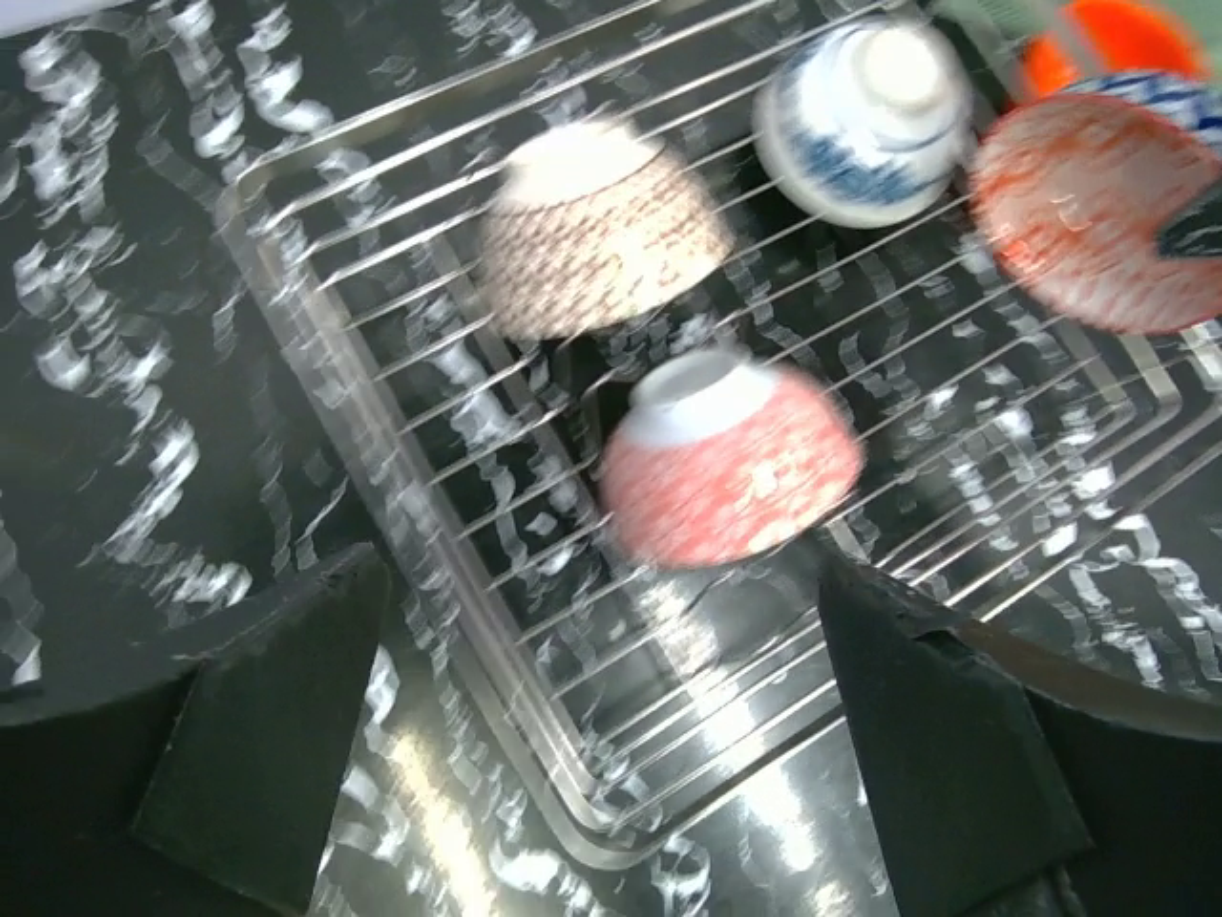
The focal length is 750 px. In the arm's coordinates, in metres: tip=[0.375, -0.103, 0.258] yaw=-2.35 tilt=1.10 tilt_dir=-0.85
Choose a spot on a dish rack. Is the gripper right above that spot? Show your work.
Dish rack: pixel (638, 688)
Going straight down, the gripper lands at: (548, 607)
Error right in the image ≈ 0.047 m
Error up in the image ≈ -0.041 m
Image right, in the arm's axes = (cos(yaw), sin(yaw)) = (cos(-2.35), sin(-2.35)) = (-0.703, -0.711)
Image up, in the arm's axes = (-sin(yaw), cos(yaw)) = (0.711, -0.703)
Move = error right × image right + error up × image up = 0.047 × (-0.703, -0.711) + (-0.041) × (0.711, -0.703) = (-0.062, -0.005) m
Goal = tip + move = (0.375, -0.103) + (-0.062, -0.005) = (0.313, -0.108) m
Length of the move = √((-0.062)² + (-0.005)²) = 0.062 m
Lined up (within 0.02 m)? 0.062 ≥ 0.02, so no
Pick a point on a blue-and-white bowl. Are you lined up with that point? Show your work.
Blue-and-white bowl: pixel (863, 125)
Going straight down, the gripper lands at: (548, 607)
Error right in the image ≈ 0.153 m
Error up in the image ≈ 0.245 m
Image right, in the arm's axes = (cos(yaw), sin(yaw)) = (cos(-2.35), sin(-2.35)) = (-0.703, -0.711)
Image up, in the arm's axes = (-sin(yaw), cos(yaw)) = (0.711, -0.703)
Move = error right × image right + error up × image up = 0.153 × (-0.703, -0.711) + 0.245 × (0.711, -0.703) = (0.067, -0.281) m
Goal = tip + move = (0.375, -0.103) + (0.067, -0.281) = (0.442, -0.384) m
Length of the move = √(0.067² + (-0.281)²) = 0.289 m
Lined up (within 0.02 m)? 0.289 ≥ 0.02, so no
